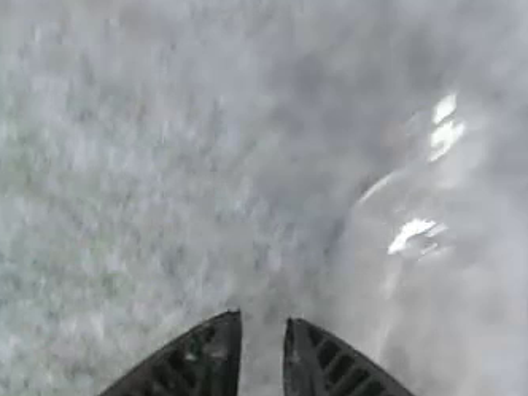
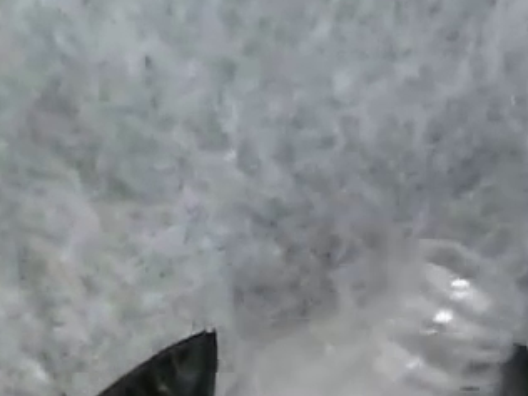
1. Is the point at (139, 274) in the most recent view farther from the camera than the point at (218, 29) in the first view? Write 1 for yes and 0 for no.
0
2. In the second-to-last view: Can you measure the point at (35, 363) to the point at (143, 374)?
4.6 centimetres
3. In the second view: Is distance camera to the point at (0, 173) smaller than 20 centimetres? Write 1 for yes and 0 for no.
1
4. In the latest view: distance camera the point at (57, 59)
12.1 centimetres
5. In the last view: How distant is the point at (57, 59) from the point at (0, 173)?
2.2 centimetres
